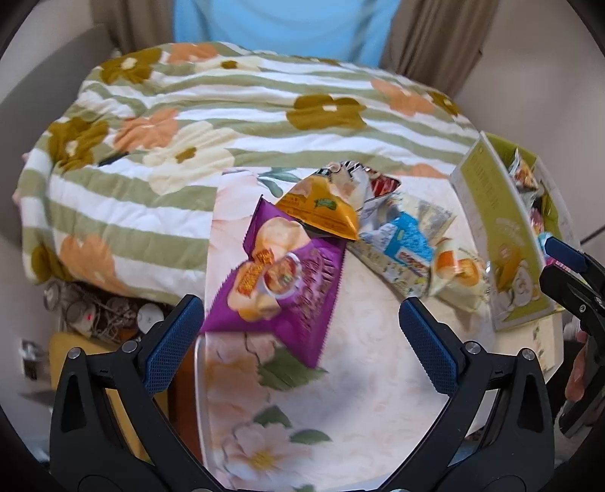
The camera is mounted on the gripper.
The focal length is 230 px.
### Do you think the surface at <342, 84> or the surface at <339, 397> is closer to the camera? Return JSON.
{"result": "surface at <339, 397>"}

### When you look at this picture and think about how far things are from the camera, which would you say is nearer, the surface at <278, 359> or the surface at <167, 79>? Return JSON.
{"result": "surface at <278, 359>"}

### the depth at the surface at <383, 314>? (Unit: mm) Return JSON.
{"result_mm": 251}

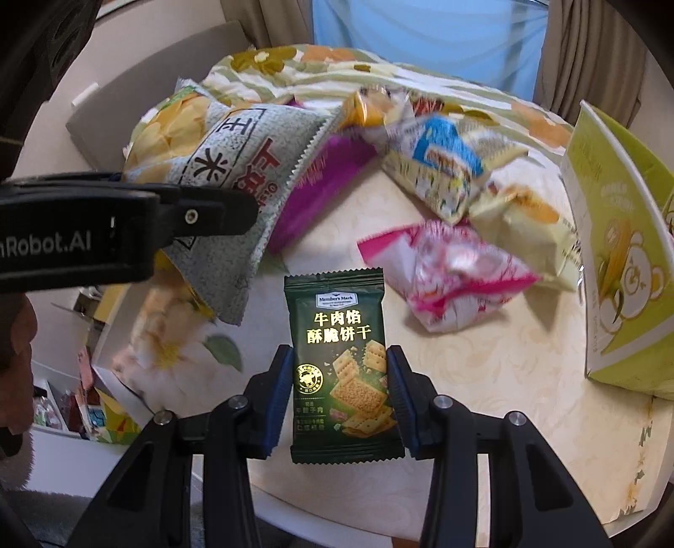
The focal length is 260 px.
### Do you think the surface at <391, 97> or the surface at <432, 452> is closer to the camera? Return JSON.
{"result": "surface at <432, 452>"}

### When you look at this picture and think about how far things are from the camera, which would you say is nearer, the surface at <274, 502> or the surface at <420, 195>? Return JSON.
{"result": "surface at <274, 502>"}

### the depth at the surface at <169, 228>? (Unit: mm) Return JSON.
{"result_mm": 72}

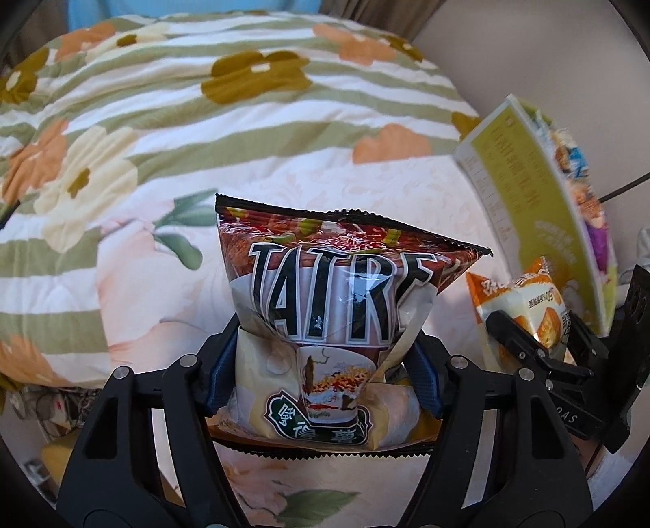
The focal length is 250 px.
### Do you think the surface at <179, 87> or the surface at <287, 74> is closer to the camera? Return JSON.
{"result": "surface at <179, 87>"}

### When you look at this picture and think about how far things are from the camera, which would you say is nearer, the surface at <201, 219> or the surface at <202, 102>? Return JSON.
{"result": "surface at <201, 219>"}

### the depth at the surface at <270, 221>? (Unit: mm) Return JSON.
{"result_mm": 92}

